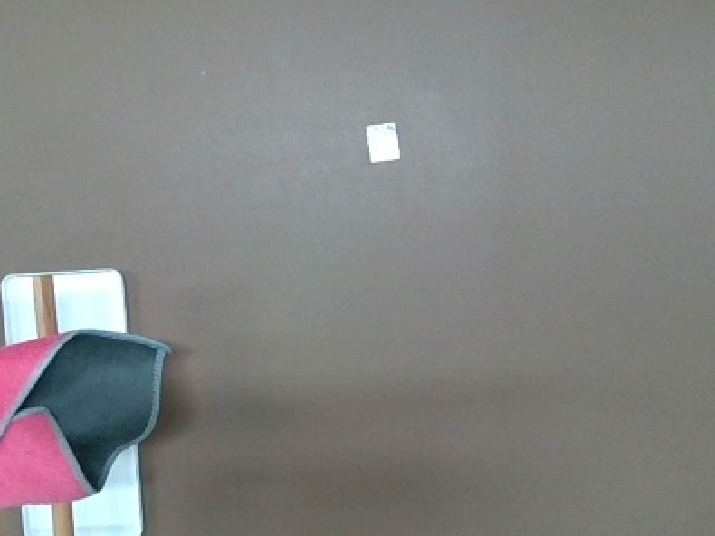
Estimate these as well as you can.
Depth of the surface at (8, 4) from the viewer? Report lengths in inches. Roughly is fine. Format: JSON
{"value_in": 23}
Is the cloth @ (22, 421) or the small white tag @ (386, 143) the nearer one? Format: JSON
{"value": "cloth"}
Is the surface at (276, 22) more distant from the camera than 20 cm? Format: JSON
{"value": true}
